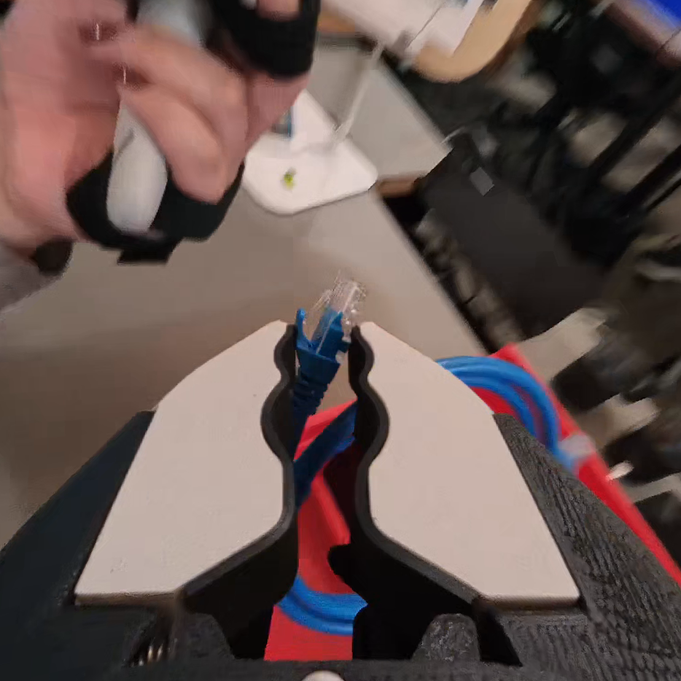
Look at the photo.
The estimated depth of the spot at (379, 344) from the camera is 11.6 centimetres.
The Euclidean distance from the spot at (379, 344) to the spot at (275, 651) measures 26.0 centimetres.
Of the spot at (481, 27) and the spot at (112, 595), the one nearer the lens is the spot at (112, 595).
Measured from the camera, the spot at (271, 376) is 10.4 centimetres away.
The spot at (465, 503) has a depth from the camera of 7.6 centimetres.
